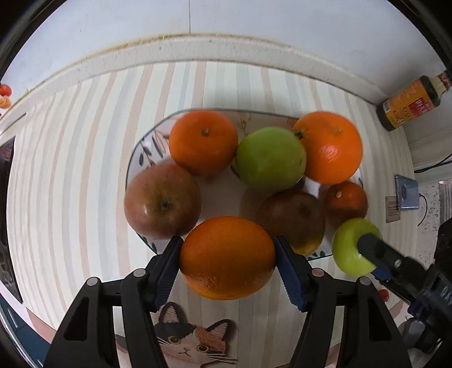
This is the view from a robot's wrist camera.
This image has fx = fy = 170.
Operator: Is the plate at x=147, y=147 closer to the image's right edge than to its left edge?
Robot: no
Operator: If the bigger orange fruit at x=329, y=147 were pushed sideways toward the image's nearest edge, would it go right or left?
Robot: right
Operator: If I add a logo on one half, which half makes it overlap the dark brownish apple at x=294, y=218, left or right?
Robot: right
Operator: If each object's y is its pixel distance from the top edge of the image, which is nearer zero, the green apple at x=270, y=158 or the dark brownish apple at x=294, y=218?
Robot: the green apple
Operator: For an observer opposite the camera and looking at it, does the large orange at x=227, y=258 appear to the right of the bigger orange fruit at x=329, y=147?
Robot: yes
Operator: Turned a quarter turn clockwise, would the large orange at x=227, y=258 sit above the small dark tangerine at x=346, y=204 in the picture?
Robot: yes
